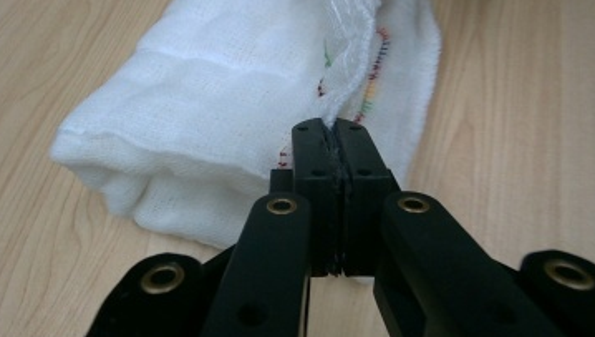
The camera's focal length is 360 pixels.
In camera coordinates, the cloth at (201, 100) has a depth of 12 centimeters.
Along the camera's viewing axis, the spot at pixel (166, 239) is 16 centimeters out.
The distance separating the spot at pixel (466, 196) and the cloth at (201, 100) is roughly 11 centimeters.
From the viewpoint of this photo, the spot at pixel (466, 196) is 15 centimeters away.
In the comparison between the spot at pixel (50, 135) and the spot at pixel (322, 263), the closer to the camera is the spot at pixel (322, 263).
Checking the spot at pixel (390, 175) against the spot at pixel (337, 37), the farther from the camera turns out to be the spot at pixel (337, 37).
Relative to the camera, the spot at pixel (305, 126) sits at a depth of 10 centimeters.
